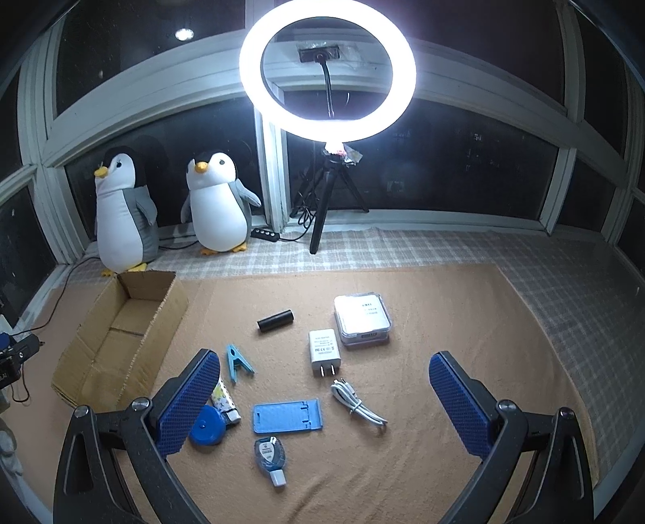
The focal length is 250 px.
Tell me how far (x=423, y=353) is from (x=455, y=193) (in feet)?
1.567

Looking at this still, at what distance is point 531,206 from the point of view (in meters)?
0.598

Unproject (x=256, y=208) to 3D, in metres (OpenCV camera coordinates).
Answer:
(-0.165, -0.173, 0.577)

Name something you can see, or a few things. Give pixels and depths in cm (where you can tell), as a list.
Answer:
- blue clip [237,363]: 29.8 cm
- clear-cased white box [362,319]
- blue round case [208,425]: 21.9 cm
- blue phone stand [287,417]: 24.8 cm
- tripod [327,73]: 29.3 cm
- empty cardboard box [169,306]: 31.7 cm

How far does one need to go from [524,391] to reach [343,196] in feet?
1.795

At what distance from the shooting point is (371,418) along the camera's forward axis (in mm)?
236

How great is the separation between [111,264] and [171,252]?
16.2 cm

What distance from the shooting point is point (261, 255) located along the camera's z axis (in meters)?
0.495

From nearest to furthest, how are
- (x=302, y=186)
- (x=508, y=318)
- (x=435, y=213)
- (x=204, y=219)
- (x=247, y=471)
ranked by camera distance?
(x=247, y=471)
(x=508, y=318)
(x=204, y=219)
(x=302, y=186)
(x=435, y=213)

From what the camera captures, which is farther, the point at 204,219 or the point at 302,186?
the point at 302,186

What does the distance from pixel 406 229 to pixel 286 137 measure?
347mm

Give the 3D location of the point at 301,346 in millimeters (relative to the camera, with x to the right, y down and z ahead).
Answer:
(-30, 90, 328)

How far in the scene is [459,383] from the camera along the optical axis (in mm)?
80

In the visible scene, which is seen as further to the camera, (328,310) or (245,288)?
(245,288)

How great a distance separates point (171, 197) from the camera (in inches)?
20.62

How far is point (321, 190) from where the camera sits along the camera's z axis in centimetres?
45.1

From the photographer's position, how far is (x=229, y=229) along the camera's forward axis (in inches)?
18.19

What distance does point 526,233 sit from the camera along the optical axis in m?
0.595
